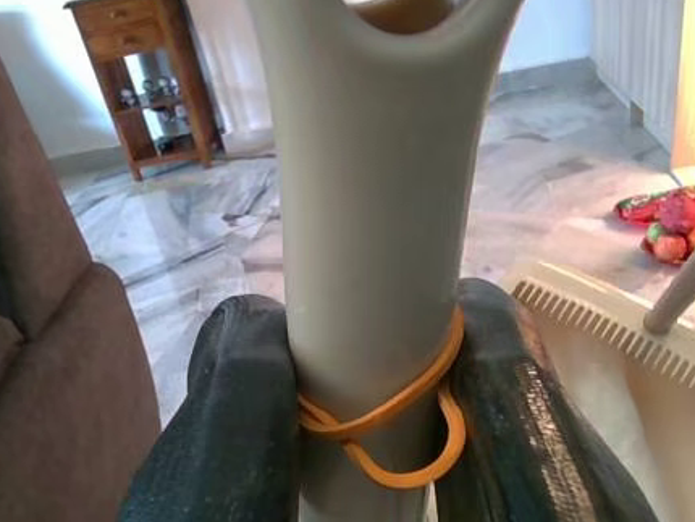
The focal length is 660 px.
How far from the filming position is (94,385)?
84.4 centimetres

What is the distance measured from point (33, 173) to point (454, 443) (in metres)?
0.882

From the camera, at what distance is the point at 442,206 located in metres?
0.069

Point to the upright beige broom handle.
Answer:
(374,209)

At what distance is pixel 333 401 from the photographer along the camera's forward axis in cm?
7.7

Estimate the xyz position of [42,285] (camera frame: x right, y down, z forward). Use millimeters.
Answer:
(-383, 30, 814)

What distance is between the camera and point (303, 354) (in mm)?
78

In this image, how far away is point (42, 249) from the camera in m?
0.824

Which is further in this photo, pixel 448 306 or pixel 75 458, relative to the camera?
pixel 75 458

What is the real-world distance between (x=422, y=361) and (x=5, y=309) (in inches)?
32.00

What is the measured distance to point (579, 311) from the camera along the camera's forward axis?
45.8 cm

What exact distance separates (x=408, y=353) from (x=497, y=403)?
0.042 ft

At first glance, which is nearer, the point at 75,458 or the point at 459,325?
the point at 459,325

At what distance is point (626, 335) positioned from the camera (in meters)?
0.429

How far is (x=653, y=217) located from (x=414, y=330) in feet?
5.512

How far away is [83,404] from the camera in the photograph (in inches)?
32.09

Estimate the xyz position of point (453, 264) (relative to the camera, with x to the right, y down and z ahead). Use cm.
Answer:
(1.2, 0.0, 7.5)
